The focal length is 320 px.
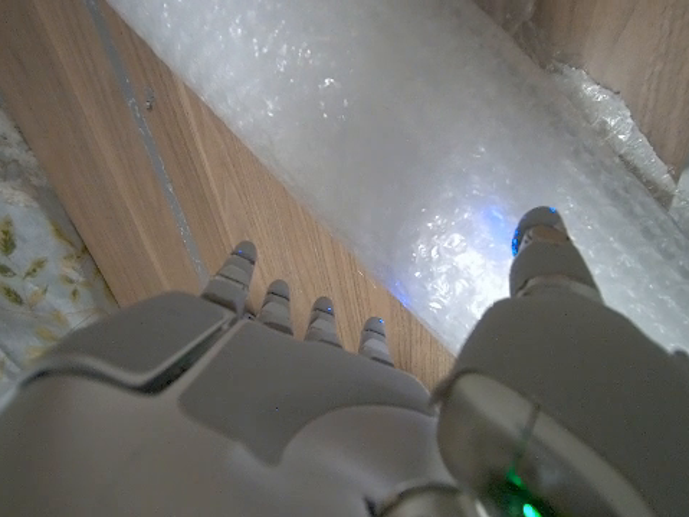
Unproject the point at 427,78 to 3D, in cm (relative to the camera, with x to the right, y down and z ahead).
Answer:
(3.5, -6.9, 13.4)

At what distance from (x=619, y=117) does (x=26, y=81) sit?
61.1cm

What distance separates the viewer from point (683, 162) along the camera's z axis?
19.0 centimetres

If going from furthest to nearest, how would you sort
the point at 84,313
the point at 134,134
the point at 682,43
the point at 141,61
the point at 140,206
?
the point at 84,313 → the point at 140,206 → the point at 134,134 → the point at 141,61 → the point at 682,43

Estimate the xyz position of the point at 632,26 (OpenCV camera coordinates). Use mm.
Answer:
(157, -116, 174)

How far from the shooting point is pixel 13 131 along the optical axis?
0.46 metres

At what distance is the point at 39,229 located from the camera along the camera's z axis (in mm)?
480

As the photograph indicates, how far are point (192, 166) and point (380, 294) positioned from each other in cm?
24.3

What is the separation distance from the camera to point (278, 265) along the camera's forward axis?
372 mm

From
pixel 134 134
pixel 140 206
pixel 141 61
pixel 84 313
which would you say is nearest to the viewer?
pixel 141 61

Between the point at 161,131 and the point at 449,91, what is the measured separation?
333 mm

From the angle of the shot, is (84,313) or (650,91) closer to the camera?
(650,91)

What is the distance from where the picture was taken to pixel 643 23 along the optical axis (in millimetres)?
172

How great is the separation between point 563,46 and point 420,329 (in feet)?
0.76

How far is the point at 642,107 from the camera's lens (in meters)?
0.19

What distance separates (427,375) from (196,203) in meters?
0.32

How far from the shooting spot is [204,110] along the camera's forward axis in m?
0.32

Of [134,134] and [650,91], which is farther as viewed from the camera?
[134,134]

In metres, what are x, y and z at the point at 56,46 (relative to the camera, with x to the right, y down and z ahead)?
(-0.312, -0.212, 0.366)

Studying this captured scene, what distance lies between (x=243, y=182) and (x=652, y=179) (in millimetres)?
331

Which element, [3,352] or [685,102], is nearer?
[685,102]

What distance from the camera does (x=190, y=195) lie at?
0.38 m

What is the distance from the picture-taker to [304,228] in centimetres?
33.2
